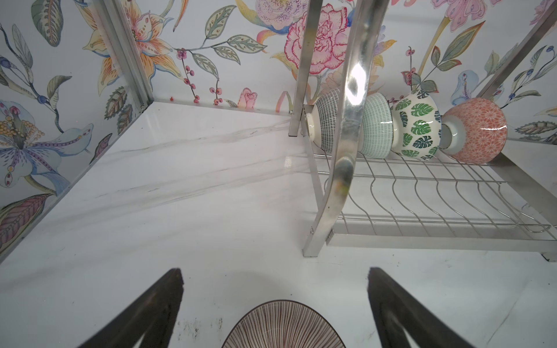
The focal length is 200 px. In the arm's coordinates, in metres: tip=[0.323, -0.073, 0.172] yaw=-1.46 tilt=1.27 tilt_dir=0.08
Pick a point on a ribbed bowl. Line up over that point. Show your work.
Ribbed bowl: at (284, 325)
Where the gripper would land: (262, 332)
Error right in the picture: about 0.022 m
Error up in the picture: about 0.006 m
Picture right, in the arm's axes = (cos(yaw), sin(yaw)) = (cos(-1.46), sin(-1.46)) = (0.111, -0.994)
Picture up, in the arm's axes = (-sin(yaw), cos(yaw)) = (0.994, 0.111)
Move = error right * picture right + error up * picture up = 0.022 * (0.111, -0.994) + 0.006 * (0.994, 0.111) = (0.008, -0.021) m
New position = tip + move = (0.323, -0.073) + (0.008, -0.021) = (0.331, -0.094) m
Distance to move = sqrt(0.008^2 + (-0.021)^2) = 0.022 m
Lined up to begin with (within 0.02 m)? 0.022 >= 0.02, so no
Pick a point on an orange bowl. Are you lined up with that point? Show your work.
Orange bowl: at (476, 132)
Where the gripper would land: (262, 332)
Error right in the picture: about 0.351 m
Error up in the picture: about 0.243 m
Picture right, in the arm's axes = (cos(yaw), sin(yaw)) = (cos(-1.46), sin(-1.46)) = (0.111, -0.994)
Picture up, in the arm's axes = (-sin(yaw), cos(yaw)) = (0.994, 0.111)
Move = error right * picture right + error up * picture up = 0.351 * (0.111, -0.994) + 0.243 * (0.994, 0.111) = (0.281, -0.322) m
New position = tip + move = (0.323, -0.073) + (0.281, -0.322) = (0.604, -0.395) m
Distance to move = sqrt(0.281^2 + (-0.322)^2) = 0.427 m
Lined up (within 0.02 m)? 0.427 >= 0.02, so no
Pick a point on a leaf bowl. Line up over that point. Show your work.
Leaf bowl: at (417, 126)
Where the gripper would land: (262, 332)
Error right in the picture: about 0.240 m
Error up in the picture: about 0.239 m
Picture right, in the arm's axes = (cos(yaw), sin(yaw)) = (cos(-1.46), sin(-1.46)) = (0.111, -0.994)
Picture up, in the arm's axes = (-sin(yaw), cos(yaw)) = (0.994, 0.111)
Move = error right * picture right + error up * picture up = 0.240 * (0.111, -0.994) + 0.239 * (0.994, 0.111) = (0.264, -0.212) m
New position = tip + move = (0.323, -0.073) + (0.264, -0.212) = (0.587, -0.285) m
Distance to move = sqrt(0.264^2 + (-0.212)^2) = 0.339 m
Lined up to begin with (within 0.02 m)? 0.339 >= 0.02, so no
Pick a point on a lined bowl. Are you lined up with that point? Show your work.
Lined bowl: at (327, 126)
Where the gripper would land: (262, 332)
Error right in the picture: about 0.092 m
Error up in the picture: about 0.237 m
Picture right, in the arm's axes = (cos(yaw), sin(yaw)) = (cos(-1.46), sin(-1.46)) = (0.111, -0.994)
Picture up, in the arm's axes = (-sin(yaw), cos(yaw)) = (0.994, 0.111)
Move = error right * picture right + error up * picture up = 0.092 * (0.111, -0.994) + 0.237 * (0.994, 0.111) = (0.246, -0.065) m
New position = tip + move = (0.323, -0.073) + (0.246, -0.065) = (0.569, -0.138) m
Distance to move = sqrt(0.246^2 + (-0.065)^2) = 0.254 m
Lined up (within 0.02 m)? 0.254 >= 0.02, so no
